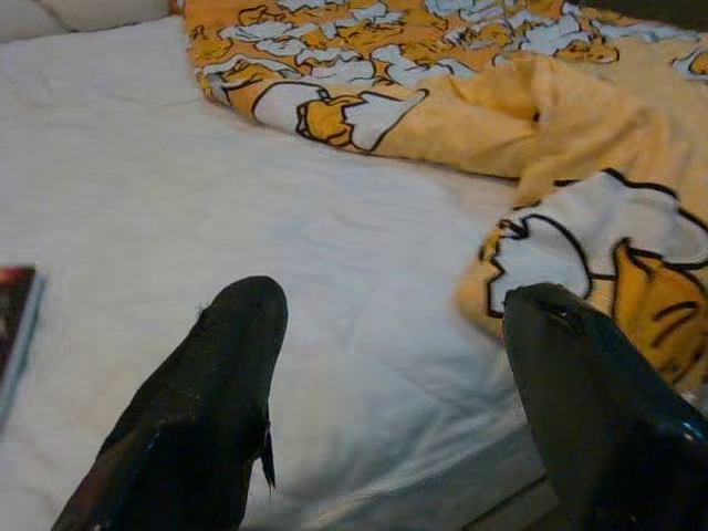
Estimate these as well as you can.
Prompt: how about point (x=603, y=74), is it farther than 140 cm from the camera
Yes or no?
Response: no

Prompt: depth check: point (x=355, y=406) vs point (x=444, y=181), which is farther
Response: point (x=444, y=181)

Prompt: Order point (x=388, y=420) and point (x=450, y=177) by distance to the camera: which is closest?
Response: point (x=388, y=420)

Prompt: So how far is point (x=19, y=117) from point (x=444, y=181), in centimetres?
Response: 60.5 cm

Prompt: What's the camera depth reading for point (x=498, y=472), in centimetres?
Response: 43.2 cm

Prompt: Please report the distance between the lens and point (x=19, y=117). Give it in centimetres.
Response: 63.3 cm

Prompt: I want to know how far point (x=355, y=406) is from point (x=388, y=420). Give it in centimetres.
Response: 2.7 cm

